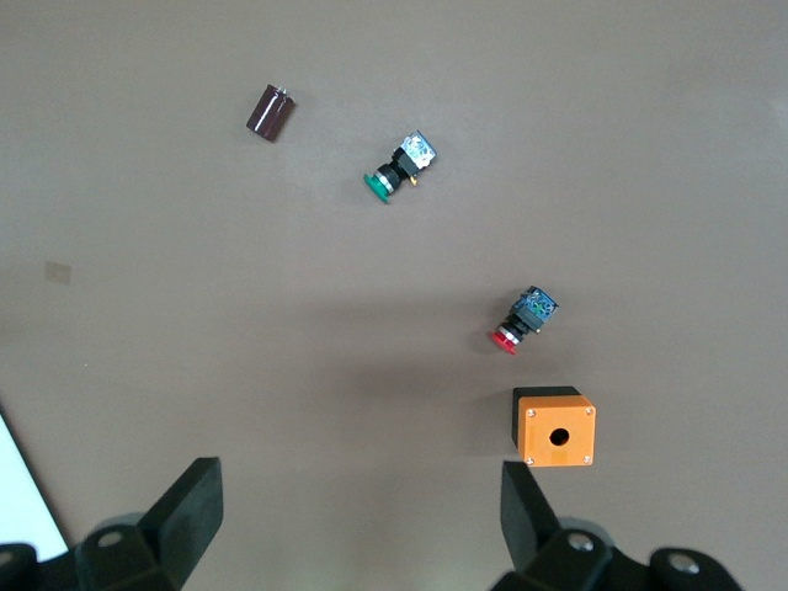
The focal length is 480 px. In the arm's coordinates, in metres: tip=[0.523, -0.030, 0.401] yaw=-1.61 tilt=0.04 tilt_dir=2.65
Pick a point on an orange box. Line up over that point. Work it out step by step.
Orange box: pixel (554, 419)
Going straight down, the gripper lands at: (390, 296)
Offset right in the image ≈ 0.179 m
Offset up in the image ≈ -0.130 m
Image right, in the arm's axes = (cos(yaw), sin(yaw)) = (cos(-1.61), sin(-1.61)) = (-0.039, -0.999)
Image up, in the arm's axes = (-sin(yaw), cos(yaw)) = (0.999, -0.039)
Move = offset right · image right + offset up · image up = 0.179 · (-0.039, -0.999) + (-0.130) · (0.999, -0.039) = (-0.137, -0.174) m
New position = tip + move = (0.523, -0.030) + (-0.137, -0.174) = (0.386, -0.204) m
Distance to move = √((-0.137)² + (-0.174)²) = 0.221 m
Lined up to begin with (within 0.02 m)? 0.221 ≥ 0.02, so no
